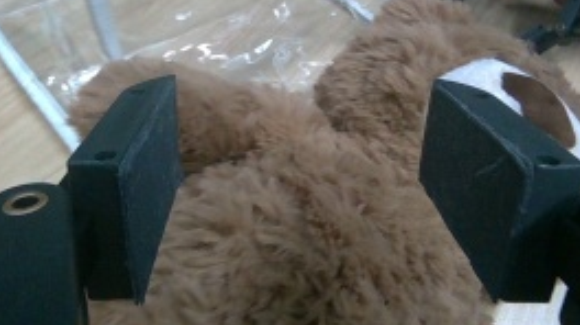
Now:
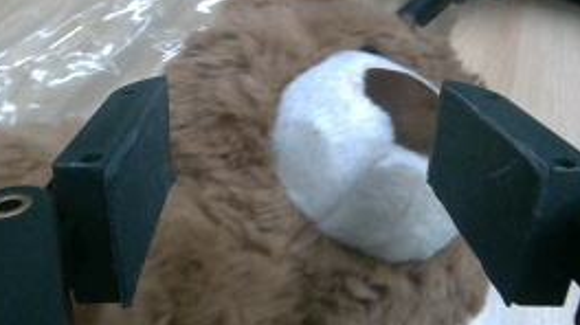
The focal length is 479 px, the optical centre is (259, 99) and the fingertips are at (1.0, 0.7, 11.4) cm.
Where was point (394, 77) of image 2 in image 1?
[524, 80]
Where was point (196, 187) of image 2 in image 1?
[364, 141]
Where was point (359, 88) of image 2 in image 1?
[497, 83]
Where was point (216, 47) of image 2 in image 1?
[380, 46]
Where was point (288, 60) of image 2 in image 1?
[439, 61]
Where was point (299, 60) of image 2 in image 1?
[448, 62]
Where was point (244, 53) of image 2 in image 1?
[406, 52]
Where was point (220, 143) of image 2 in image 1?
[384, 113]
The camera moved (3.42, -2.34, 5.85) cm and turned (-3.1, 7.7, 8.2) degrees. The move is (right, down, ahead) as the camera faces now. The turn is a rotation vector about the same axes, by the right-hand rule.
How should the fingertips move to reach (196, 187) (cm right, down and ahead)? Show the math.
Same point in image 1: (364, 141)
Lens distortion: small
Corrected for the turn = (364, 141) rotated by (3.1, -7.7, -8.2) degrees = (301, 104)
Parallax in x = 301 − 196 = 105 px
Pixels from centre = 301 − 259 = 42 px
Depth = (focal length × move right − pixels from centre × move ahead) / parallax = (479 × 3.42 − 42 × 5.85) / 105 = (1638.18 − 245.7) / 105 = 1392.48 / 105 = 13.3 cm
Right of the camera = (x − centre x) × depth / focal length = (196 − 259) × 13.3 / 479 = -1.7 cm
Down from the camera = (y − centre y) × depth / focal length = (187 − 99) × 13.3 / 479 = 2.4 cm
From the fingertips = (right, down, depth) − fingertips = (-1.7, 2.4, 13.3) − (1.0, 0.7, 11.4) = (-2.7, 1.7, 1.9) cm
If I closed now, would that point be between the fingertips? no
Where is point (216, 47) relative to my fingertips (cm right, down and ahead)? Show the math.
Same point in image 1: (380, 46)
Lens distortion: small
Corrected for the turn = (380, 46) rotated by (3.1, -7.7, -8.2) degrees = (304, 9)
Parallax in x = 304 − 216 = 88 px
Pixels from centre = 304 − 259 = 45 px
Depth = (focal length × move right − pixels from centre × move ahead) / parallax = (479 × 3.42 − 45 × 5.85) / 88 = (1638.18 − 263.25) / 88 = 1374.93 / 88 = 15.6 cm
Right of the camera = (x − centre x) × depth / focal length = (216 − 259) × 15.6 / 479 = -1.4 cm
Down from the camera = (y − centre y) × depth / focal length = (47 − 99) × 15.6 / 479 = -1.7 cm
From the fingertips = (right, down, depth) − fingertips = (-1.4, -1.7, 15.6) − (1.0, 0.7, 11.4) = (-2.4, -2.4, 4.2) cm
If I closed now, would that point be between the fingertips? no
